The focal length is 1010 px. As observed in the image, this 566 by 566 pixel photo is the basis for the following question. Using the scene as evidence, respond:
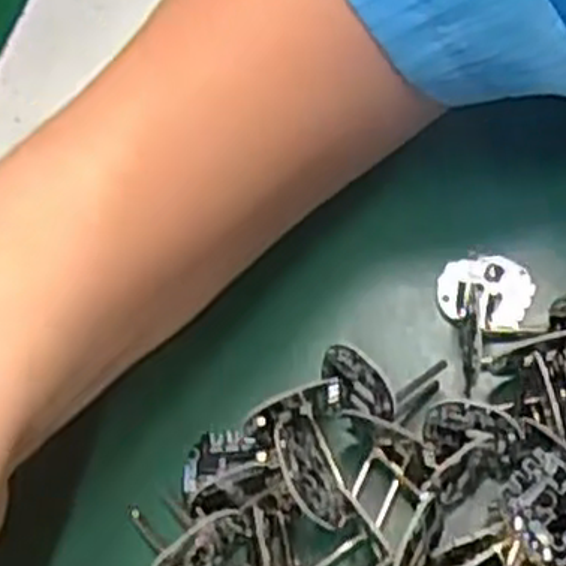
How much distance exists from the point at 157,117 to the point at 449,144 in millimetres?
97

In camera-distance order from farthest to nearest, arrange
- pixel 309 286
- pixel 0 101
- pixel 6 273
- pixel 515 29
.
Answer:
pixel 0 101 → pixel 309 286 → pixel 515 29 → pixel 6 273

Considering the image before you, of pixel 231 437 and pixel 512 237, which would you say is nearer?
pixel 231 437

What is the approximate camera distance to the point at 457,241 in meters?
0.277

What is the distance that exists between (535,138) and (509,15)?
5.5 cm

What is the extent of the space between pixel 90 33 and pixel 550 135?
0.146 metres

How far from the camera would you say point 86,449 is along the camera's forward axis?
0.243 meters

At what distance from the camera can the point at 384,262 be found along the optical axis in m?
0.273

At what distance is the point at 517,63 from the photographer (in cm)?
23.6

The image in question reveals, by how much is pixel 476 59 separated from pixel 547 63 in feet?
0.058

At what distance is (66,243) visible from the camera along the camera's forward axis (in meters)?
0.188

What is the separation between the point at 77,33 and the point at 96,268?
152 mm

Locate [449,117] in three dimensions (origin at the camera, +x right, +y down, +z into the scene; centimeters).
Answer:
(4.6, -4.5, 27.1)

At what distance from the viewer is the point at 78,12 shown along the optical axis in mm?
326

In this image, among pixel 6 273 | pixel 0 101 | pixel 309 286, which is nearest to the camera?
pixel 6 273

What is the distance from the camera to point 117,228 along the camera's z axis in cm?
19.5

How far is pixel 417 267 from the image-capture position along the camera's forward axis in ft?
0.902

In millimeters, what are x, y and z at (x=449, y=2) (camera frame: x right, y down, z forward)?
(38, -64, 224)

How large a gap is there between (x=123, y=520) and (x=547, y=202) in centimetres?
13.9

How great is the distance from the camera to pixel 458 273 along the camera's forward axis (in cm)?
26.1

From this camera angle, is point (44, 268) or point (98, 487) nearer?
point (44, 268)

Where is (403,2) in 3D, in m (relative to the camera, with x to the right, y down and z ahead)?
(0.027, -0.064, 0.224)
